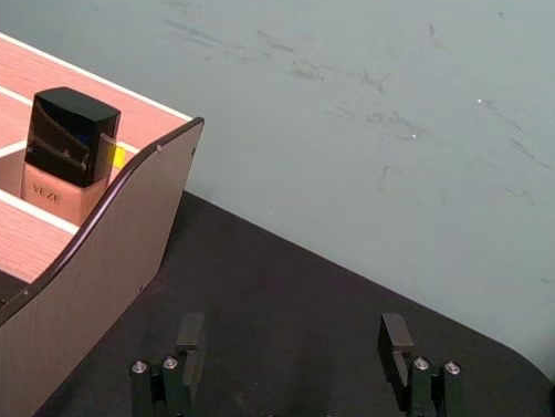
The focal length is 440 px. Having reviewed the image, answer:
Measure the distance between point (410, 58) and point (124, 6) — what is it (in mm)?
288

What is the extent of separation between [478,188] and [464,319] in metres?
0.148

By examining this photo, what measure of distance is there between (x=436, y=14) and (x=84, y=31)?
35.5cm

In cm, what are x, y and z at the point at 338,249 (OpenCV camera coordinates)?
(6.6, 4.4, 47.6)

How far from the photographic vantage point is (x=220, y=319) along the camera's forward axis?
336mm

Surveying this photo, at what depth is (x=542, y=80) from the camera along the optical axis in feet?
1.187

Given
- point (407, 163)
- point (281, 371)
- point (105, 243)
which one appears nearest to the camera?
point (105, 243)

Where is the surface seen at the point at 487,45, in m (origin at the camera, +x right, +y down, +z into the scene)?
(0.178, -0.138, 0.363)

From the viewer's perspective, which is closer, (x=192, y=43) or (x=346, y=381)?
(x=346, y=381)

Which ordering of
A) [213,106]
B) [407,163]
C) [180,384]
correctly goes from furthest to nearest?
[213,106], [407,163], [180,384]

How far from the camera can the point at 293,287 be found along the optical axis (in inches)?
15.82

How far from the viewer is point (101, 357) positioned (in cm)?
27.3

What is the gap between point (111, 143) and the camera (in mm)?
237

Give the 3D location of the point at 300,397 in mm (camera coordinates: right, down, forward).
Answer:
(15, 129, 303)

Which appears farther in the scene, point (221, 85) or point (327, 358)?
point (221, 85)

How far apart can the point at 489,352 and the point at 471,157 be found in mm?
187

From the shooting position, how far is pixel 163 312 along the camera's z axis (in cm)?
32.1

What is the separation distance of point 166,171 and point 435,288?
0.326 m

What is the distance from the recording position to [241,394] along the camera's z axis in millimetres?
289

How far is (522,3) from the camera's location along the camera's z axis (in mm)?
344

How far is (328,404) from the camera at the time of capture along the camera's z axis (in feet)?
1.008

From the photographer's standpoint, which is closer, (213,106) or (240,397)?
(240,397)

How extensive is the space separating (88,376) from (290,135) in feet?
0.916
